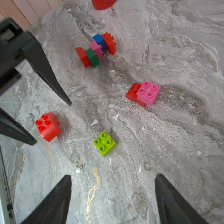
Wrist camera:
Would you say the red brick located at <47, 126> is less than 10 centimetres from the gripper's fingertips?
no
